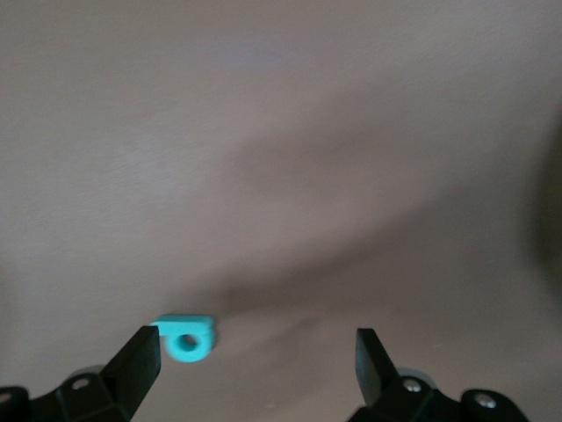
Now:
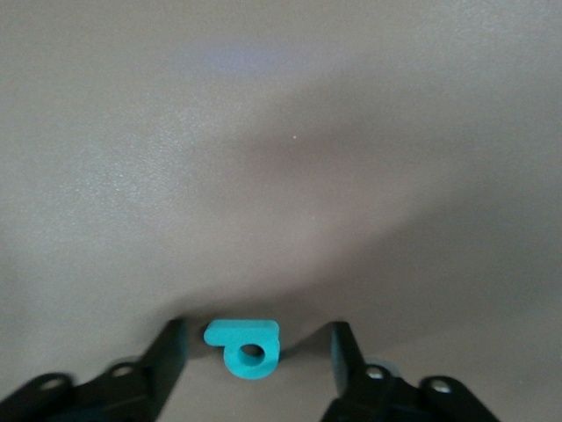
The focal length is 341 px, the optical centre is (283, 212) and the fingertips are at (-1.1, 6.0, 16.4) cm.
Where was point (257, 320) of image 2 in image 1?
[194, 316]
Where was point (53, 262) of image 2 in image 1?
[41, 263]
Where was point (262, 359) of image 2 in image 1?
[197, 345]
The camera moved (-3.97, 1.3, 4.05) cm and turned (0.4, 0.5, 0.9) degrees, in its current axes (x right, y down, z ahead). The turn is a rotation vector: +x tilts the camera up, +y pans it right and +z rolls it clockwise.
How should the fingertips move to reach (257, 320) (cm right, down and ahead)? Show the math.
In image 1: (194, 316)
Lens distortion: small
Corrected for the turn = (194, 316) rotated by (-0.4, -0.5, -0.9) degrees = (192, 320)
Parallax in x = 192 - 257 = -65 px
Pixels from centre = 192 - 283 = -91 px
Depth = (focal length × move right - pixels from centre × move ahead) / parallax = (341 × (-3.97) - (-91) × 4.05) / (-65) = (-1353.77 - (-368.55)) / (-65) = -985.22 / (-65) = 15.2 cm
Right of the camera = (x - centre x) × depth / focal length = (257 - 283) × 15.2 / 341 = -1.2 cm
Down from the camera = (y - centre y) × depth / focal length = (320 - 212) × 15.2 / 341 = 4.8 cm
Offset = (right, down, depth) - fingertips = (-1.2, 4.8, 15.2) - (-1.1, 6.0, 16.4) = (-0.1, -1.2, -1.2) cm
Between the fingers? maybe
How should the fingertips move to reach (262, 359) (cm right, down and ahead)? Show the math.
In image 1: (197, 345)
Lens distortion: small
Corrected for the turn = (197, 345) rotated by (-0.4, -0.5, -0.9) degrees = (196, 349)
Parallax in x = 196 - 262 = -66 px
Pixels from centre = 196 - 283 = -87 px
Depth = (focal length × move right - pixels from centre × move ahead) / parallax = (341 × (-3.97) - (-87) × 4.05) / (-66) = (-1353.77 - (-352.35)) / (-66) = -1001.42 / (-66) = 15.2 cm
Right of the camera = (x - centre x) × depth / focal length = (262 - 283) × 15.2 / 341 = -0.9 cm
Down from the camera = (y - centre y) × depth / focal length = (359 - 212) × 15.2 / 341 = 6.6 cm
Offset = (right, down, depth) - fingertips = (-0.9, 6.6, 15.2) - (-1.1, 6.0, 16.4) = (0.2, 0.6, -1.2) cm
Between the fingers? yes
